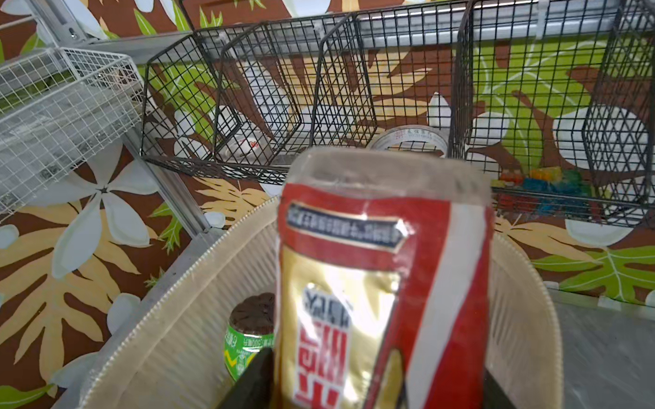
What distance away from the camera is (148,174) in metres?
0.70

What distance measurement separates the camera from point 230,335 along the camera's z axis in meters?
0.27

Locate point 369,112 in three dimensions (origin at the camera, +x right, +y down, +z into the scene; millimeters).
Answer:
(58, -115, 414)

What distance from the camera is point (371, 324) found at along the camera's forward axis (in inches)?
2.58

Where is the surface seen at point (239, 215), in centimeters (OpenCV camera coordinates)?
(-19.1, 2.1, 73.3)

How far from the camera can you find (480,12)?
257 millimetres

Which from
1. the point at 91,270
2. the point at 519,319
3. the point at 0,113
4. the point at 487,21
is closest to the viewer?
the point at 519,319

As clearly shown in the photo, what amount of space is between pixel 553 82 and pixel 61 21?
2.252ft

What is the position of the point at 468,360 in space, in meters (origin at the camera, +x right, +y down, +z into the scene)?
(0.030, 0.030, 0.066)

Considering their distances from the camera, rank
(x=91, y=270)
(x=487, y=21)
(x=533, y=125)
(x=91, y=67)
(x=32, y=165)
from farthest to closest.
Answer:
1. (x=91, y=270)
2. (x=91, y=67)
3. (x=32, y=165)
4. (x=533, y=125)
5. (x=487, y=21)

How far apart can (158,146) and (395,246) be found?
72.0 centimetres

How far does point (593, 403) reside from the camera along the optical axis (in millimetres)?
366

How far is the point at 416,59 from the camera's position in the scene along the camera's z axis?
1.122 feet

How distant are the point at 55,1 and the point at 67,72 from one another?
94mm

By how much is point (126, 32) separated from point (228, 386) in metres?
0.49

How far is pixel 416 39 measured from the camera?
295mm

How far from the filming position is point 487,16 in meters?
0.26

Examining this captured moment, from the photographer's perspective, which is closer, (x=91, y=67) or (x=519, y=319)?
(x=519, y=319)

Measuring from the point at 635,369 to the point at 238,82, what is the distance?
635 mm

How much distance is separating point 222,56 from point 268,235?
0.764 feet

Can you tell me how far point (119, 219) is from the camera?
66.5cm

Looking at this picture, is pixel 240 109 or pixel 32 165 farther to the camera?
pixel 240 109

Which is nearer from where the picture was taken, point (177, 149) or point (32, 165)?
point (32, 165)
